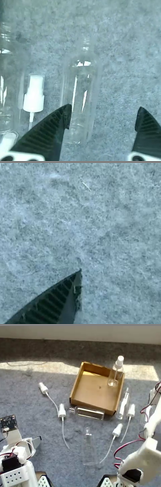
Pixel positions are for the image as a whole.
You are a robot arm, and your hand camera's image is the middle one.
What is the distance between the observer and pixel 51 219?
0.136 m

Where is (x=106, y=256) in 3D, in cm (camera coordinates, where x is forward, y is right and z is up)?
(13.2, 1.4, -0.7)

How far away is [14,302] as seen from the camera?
137 mm

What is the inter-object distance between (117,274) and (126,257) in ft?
0.034

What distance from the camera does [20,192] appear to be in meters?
0.138

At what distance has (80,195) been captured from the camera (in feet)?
0.440

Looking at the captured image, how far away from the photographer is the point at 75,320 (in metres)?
0.133

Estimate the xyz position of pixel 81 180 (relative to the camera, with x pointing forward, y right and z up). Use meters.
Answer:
(0.134, 0.000, 0.034)

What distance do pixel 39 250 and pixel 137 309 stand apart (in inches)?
2.37

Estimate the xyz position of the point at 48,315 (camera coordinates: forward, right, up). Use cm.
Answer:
(10.2, -1.3, -2.9)

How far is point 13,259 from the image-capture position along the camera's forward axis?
13.7cm

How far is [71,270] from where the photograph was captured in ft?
0.439

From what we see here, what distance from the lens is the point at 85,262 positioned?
133 millimetres

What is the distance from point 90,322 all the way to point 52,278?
30mm

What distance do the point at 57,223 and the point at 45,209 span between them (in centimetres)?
1.0

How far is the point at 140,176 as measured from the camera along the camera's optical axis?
5.14 inches

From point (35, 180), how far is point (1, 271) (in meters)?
0.053
